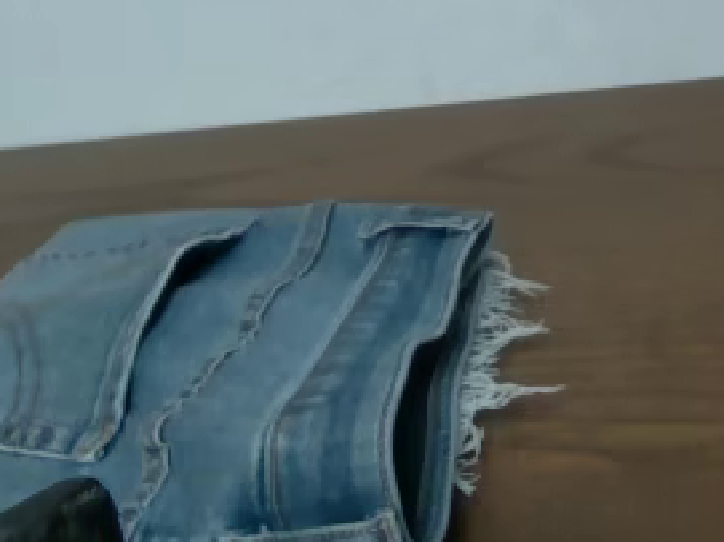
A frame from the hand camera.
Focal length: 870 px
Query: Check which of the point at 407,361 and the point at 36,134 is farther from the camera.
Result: the point at 36,134
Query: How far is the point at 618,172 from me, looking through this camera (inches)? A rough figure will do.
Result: 19 in
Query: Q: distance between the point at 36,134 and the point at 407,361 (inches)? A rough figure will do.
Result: 20 in
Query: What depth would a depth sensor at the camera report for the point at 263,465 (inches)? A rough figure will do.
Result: 10 in
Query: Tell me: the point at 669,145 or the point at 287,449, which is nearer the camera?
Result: the point at 287,449
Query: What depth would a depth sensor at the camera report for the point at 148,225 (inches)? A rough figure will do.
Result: 17 in
